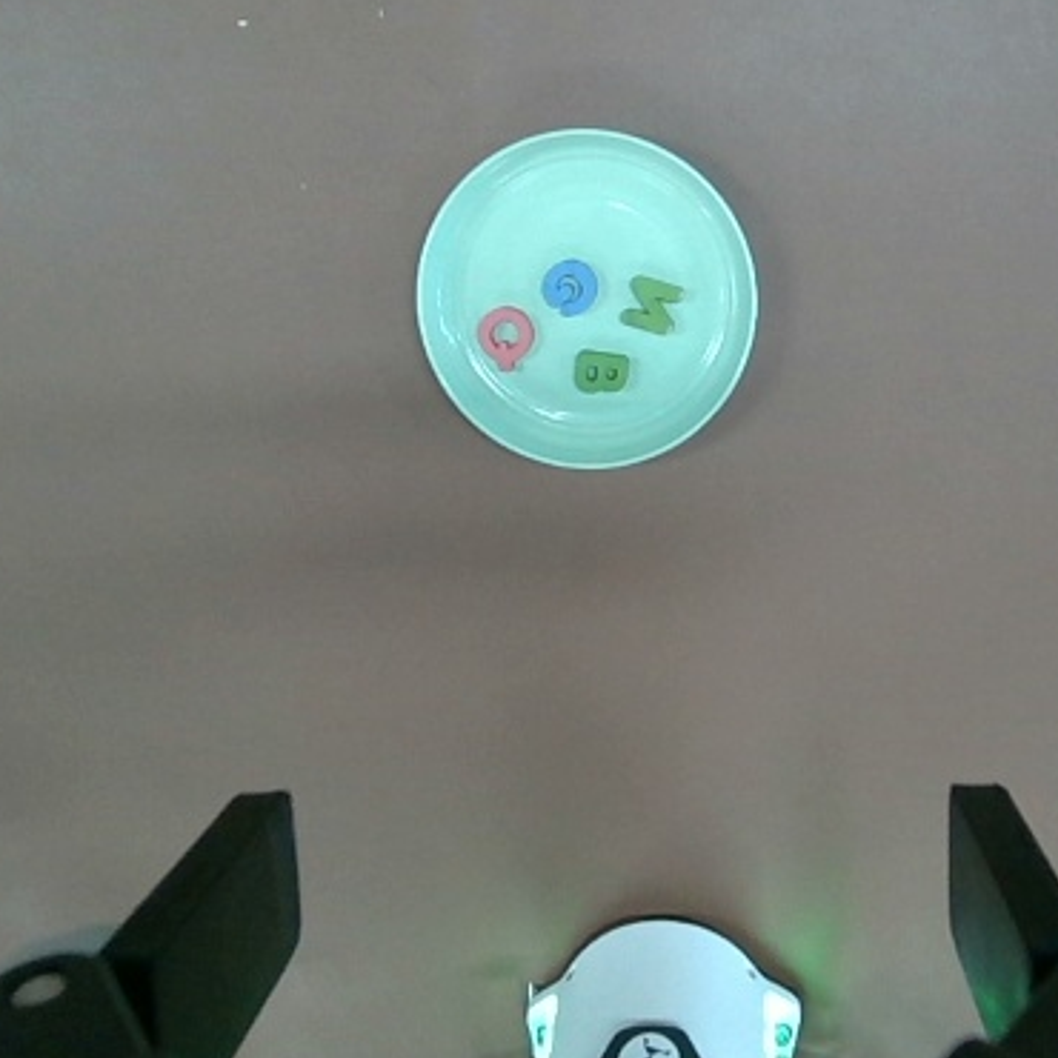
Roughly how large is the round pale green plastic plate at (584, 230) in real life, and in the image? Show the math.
Real size: about 19.7 cm
Opposite edges: (418, 298), (756, 298)
Size in pixels = 756 - 418 = 338 px
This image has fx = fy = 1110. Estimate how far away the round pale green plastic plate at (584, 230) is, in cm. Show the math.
Depth = focal length * real size / size in pixels = 1110 * 19.7 / 338 = 64.7 cm
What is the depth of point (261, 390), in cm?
68.5
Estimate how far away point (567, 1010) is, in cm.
71.6
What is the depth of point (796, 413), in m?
0.679
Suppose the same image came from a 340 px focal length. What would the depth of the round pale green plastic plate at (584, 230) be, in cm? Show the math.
Depth = focal length * real size / size in pixels = 340 * 19.7 / 338 = 19.8 cm
